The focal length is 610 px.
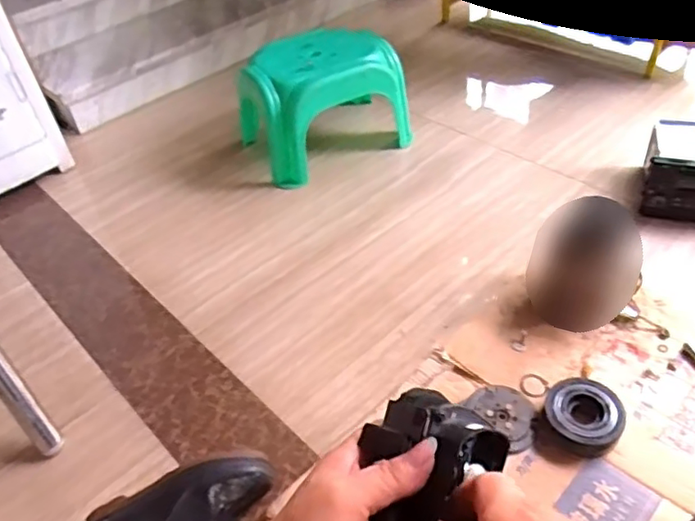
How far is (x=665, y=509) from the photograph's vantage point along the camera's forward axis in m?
0.760

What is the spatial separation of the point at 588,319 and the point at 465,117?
81.7 centimetres

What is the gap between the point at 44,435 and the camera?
3.008 ft

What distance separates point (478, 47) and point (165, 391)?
4.828 ft

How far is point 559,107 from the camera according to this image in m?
1.662

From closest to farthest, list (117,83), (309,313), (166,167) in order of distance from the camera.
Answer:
(309,313) < (166,167) < (117,83)

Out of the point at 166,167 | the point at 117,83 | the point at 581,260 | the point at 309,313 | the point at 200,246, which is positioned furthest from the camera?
the point at 117,83

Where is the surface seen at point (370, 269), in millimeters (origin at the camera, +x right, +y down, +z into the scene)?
(43, 16, 1160)

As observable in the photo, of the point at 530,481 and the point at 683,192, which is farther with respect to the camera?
the point at 683,192

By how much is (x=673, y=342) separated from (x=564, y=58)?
1151 mm

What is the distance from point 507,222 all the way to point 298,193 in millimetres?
474

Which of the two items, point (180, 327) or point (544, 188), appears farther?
point (544, 188)

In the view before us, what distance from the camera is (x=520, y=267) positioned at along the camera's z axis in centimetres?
112.0

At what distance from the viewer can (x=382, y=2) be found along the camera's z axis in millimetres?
2323

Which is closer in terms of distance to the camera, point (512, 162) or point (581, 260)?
point (581, 260)

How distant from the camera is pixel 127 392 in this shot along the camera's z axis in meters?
1.002

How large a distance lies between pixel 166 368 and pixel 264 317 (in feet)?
0.621

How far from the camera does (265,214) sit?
4.433 ft

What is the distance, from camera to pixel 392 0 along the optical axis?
232.9cm

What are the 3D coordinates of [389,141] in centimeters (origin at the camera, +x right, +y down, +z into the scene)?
(10.6, -29.9, 152.0)

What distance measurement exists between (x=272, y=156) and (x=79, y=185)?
0.543 meters

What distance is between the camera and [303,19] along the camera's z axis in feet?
7.108

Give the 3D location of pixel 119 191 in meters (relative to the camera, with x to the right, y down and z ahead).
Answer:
(-0.567, -0.172, 1.510)
